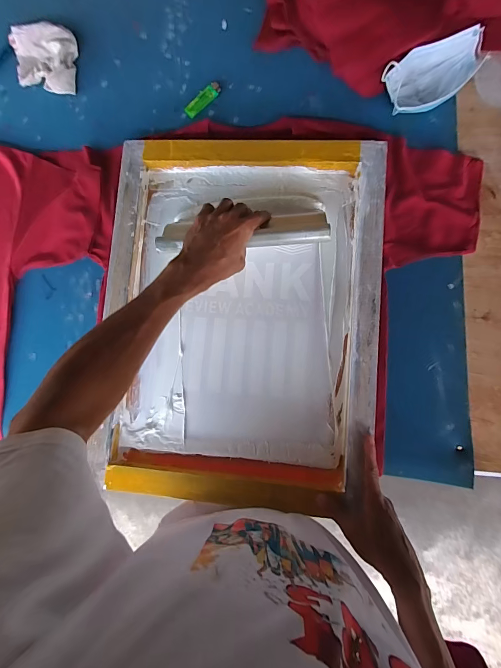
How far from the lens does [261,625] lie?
0.739 feet

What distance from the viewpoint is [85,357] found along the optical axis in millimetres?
345

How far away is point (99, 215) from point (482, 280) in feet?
2.241

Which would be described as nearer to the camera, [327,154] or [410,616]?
[410,616]

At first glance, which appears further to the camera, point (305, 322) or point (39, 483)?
point (305, 322)

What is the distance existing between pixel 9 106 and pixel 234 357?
0.702 m

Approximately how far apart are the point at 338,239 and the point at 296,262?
0.081 m

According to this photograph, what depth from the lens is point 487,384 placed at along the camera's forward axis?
0.514 meters

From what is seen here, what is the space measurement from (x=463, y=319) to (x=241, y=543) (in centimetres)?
47.0

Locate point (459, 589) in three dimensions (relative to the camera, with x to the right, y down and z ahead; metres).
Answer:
(0.855, 1.048, 1.308)

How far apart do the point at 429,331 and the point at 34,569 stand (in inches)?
22.11

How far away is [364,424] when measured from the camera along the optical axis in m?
0.490

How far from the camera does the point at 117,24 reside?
0.649 meters

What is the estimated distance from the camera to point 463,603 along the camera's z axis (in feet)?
4.264

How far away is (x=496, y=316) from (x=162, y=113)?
2.301 ft

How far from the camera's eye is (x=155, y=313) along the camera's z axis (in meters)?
0.385

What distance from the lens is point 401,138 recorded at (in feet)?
1.788

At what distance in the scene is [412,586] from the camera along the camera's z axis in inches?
15.40

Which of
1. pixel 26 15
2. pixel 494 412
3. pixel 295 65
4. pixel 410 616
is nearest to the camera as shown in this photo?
pixel 410 616

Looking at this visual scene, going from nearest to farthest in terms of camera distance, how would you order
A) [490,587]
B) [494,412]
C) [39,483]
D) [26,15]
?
[39,483] < [494,412] < [26,15] < [490,587]

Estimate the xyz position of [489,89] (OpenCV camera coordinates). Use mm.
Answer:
(421, -431, 562)

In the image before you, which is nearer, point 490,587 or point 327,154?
point 327,154

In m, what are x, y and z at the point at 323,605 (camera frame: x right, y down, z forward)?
(0.059, 0.221, 0.261)
